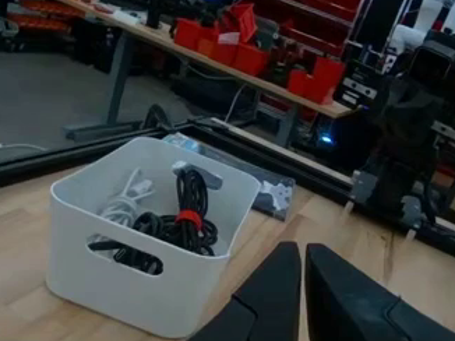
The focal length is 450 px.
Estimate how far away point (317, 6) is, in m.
4.739
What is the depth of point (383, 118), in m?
0.528
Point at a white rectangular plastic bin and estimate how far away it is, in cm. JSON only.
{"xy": [157, 302], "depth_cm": 32.5}
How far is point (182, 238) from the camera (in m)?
0.369
